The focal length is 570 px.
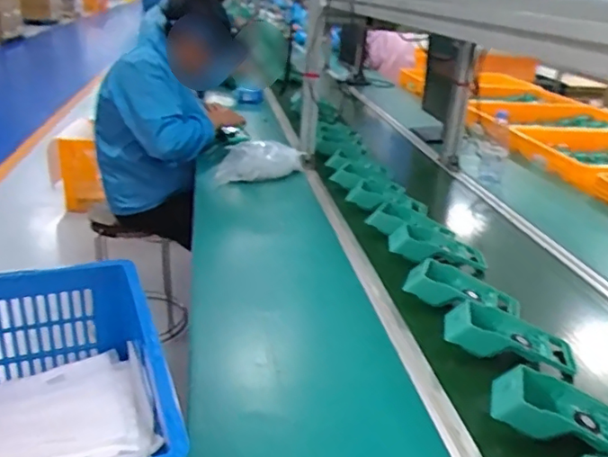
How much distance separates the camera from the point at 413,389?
783 millimetres

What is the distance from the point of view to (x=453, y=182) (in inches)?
72.34

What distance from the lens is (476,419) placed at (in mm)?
802

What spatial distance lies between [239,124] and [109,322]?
3.612 feet

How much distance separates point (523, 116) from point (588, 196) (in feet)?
3.955

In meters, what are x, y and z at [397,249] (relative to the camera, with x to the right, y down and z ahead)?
(0.190, 0.043, 1.173)

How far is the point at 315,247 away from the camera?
3.433ft

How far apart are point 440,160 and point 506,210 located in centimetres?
29.8

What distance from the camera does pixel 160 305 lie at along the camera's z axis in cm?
249.2

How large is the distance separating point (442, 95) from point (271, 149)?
1.089 metres

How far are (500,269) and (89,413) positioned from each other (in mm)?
1361

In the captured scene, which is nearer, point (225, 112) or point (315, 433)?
point (315, 433)

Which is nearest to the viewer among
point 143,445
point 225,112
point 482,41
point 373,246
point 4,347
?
point 143,445

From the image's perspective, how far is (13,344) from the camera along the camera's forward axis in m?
0.985

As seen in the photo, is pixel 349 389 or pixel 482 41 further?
pixel 482 41

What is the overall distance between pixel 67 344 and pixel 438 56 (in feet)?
5.813

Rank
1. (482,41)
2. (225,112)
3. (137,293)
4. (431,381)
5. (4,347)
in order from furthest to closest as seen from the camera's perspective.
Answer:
(225,112) > (482,41) > (4,347) > (137,293) > (431,381)

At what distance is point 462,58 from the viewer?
1.713 meters

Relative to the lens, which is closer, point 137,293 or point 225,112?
point 137,293

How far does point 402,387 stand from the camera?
2.602 feet

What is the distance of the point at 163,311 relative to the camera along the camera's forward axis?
96.90 inches

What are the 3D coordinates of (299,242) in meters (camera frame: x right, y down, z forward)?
(-0.009, 0.026, 1.082)

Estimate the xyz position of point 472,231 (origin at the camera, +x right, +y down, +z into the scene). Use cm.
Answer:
(54.7, 1.0, 186.1)
